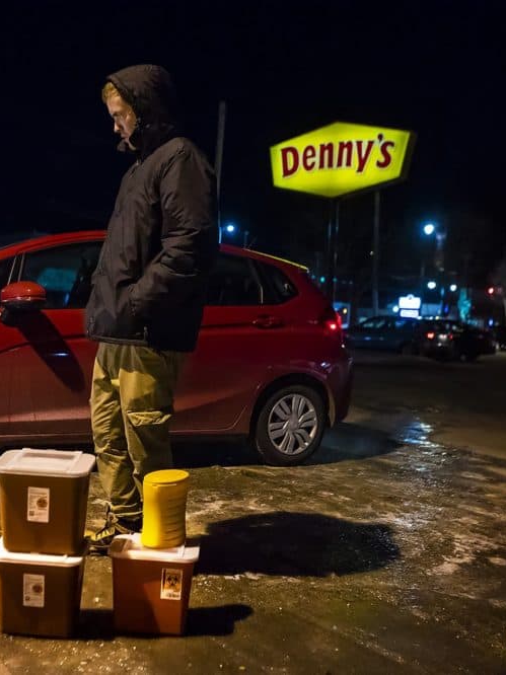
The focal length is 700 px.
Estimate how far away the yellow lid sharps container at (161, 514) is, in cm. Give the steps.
Endpoints: (166, 469), (163, 549)
True size ~ 28.5 cm
Size in pixels = sqrt((166 - 163)**2 + (549 - 469)**2) = 80 px
Distance = focal length * true size / size in pixels = 700 * 28.5 / 80 = 249.4 cm
